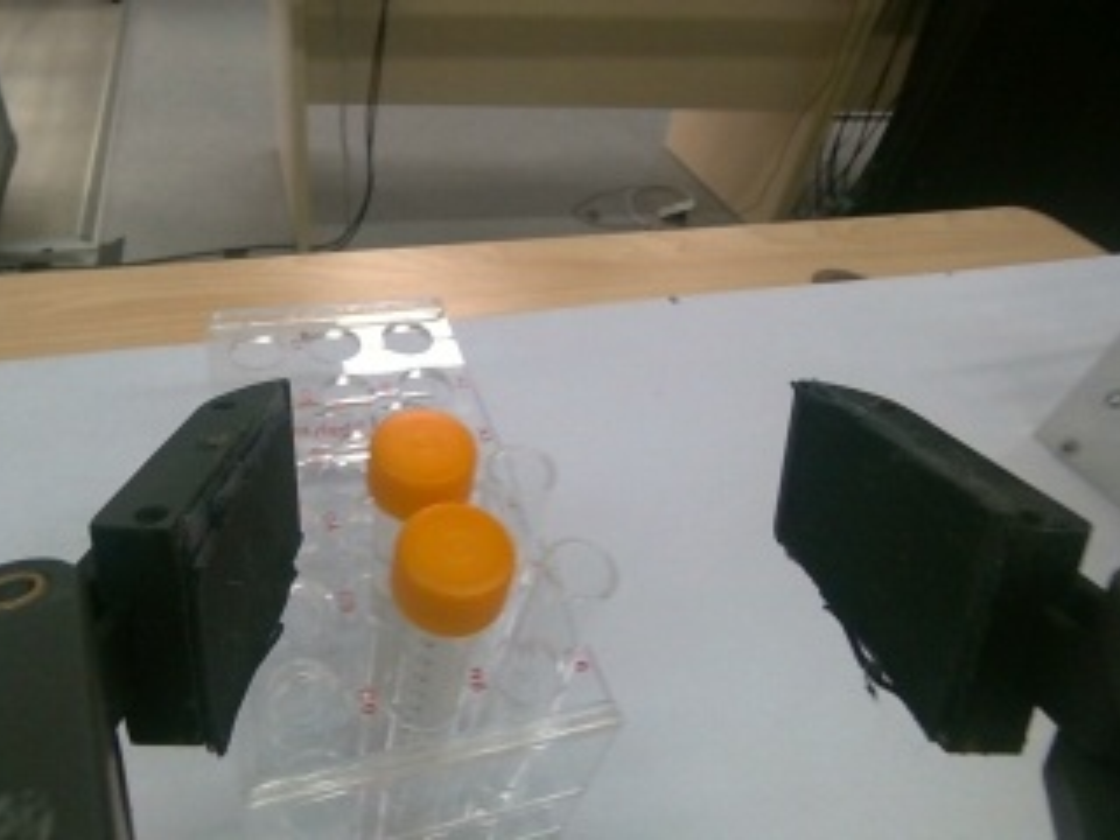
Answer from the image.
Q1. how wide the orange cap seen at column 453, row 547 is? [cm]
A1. about 2.0 cm

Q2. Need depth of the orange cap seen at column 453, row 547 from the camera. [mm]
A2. about 127 mm

